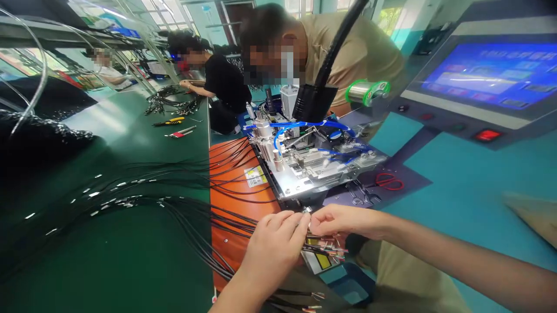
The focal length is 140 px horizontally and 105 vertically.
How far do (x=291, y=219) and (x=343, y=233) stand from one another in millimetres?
99

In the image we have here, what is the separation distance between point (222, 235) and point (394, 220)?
11.82 inches

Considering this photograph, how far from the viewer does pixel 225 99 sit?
4.324 feet

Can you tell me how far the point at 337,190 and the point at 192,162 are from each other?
50.3 centimetres

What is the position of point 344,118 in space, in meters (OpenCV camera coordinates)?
(0.184, -0.150, 0.399)

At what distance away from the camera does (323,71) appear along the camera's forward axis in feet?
0.460

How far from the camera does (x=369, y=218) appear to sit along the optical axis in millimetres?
199

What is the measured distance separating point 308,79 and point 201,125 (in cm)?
58.5

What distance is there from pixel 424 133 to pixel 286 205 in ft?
1.365

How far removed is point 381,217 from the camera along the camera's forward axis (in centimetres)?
19.7

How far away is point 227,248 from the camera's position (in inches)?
10.15

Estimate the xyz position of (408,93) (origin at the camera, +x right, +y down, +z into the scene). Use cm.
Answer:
(29.8, -19.9, 32.0)

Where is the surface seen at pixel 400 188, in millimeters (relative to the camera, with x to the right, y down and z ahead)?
(400, 136, 458)

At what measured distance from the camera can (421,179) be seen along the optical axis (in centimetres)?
46.6

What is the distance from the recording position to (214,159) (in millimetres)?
467

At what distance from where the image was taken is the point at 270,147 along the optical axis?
0.271 metres

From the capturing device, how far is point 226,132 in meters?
1.888
